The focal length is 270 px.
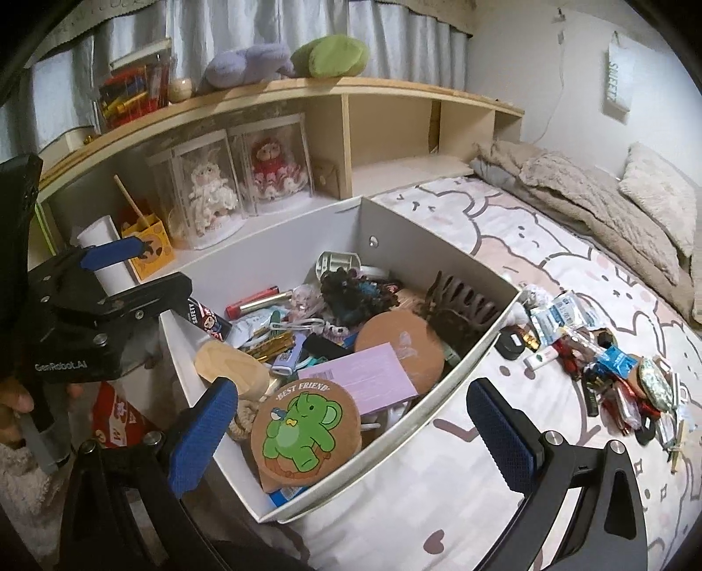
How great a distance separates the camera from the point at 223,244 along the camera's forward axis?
0.48 m

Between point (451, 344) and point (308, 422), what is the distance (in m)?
0.18

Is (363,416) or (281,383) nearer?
(363,416)

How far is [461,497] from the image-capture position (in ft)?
0.66

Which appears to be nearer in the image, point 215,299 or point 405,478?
point 405,478

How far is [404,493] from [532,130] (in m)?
1.43

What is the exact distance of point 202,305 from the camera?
0.28 meters

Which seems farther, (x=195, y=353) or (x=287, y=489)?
(x=195, y=353)

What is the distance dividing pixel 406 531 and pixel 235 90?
1.989ft

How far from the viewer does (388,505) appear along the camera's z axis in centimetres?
20.3

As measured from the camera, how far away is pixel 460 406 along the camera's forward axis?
0.915 ft

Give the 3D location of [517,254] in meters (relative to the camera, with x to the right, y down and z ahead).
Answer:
(0.362, -0.108, 0.517)

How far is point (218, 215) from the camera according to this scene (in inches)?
19.09

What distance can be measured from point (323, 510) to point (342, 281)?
0.25 metres

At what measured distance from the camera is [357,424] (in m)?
0.19

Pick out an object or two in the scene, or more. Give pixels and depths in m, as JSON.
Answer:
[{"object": "cartoon-print bed sheet", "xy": [455, 468], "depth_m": 0.226}, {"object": "round brown elephant coaster", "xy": [305, 433], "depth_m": 0.193}]

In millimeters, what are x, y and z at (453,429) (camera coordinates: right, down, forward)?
(108, 137, 258)

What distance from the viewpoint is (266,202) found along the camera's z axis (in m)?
0.55
